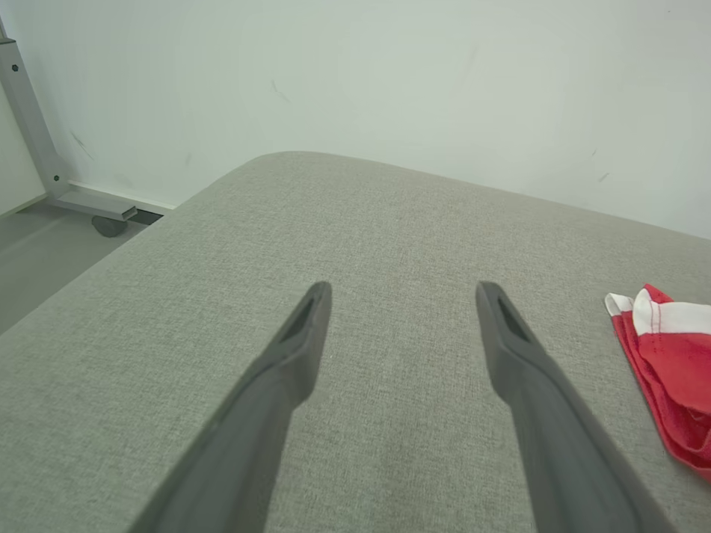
Any idea how far the spot at pixel (108,475) is from the spot at pixel (210,481)? [centimeters]
Answer:
roughly 15.6 centimeters
From the camera's point of view, is the spot at pixel (623,283) or the spot at pixel (479,489) farther away?
Answer:
The spot at pixel (623,283) is deeper.
Is the spot at pixel (108,475) out past 40 centimeters from the camera?
Answer:
No
how far is the spot at pixel (641,250) from the spot at pixel (623,283) in real life
[centimeters]
Answer:
approx 8.5 centimeters
